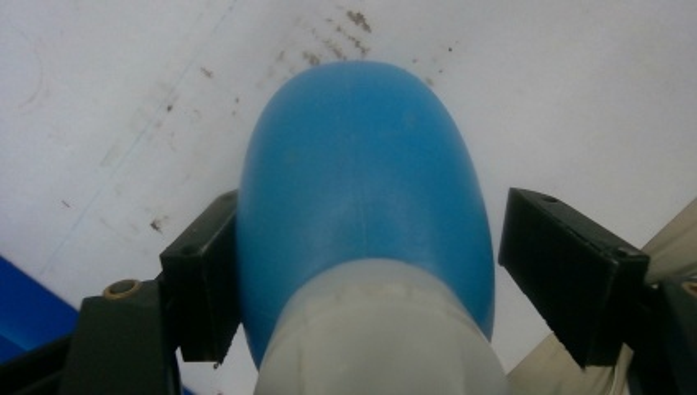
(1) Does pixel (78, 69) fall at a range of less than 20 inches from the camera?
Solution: Yes
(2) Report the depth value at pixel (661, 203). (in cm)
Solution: 23.4 centimeters.
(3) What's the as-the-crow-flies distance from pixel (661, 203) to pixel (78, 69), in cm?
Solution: Somewhere around 37.7 centimeters.
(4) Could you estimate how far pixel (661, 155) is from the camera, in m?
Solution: I'd say 0.227 meters.
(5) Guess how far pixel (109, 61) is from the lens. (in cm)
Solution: I'd estimate 21.0 centimeters.
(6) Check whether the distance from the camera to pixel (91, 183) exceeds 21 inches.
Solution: No
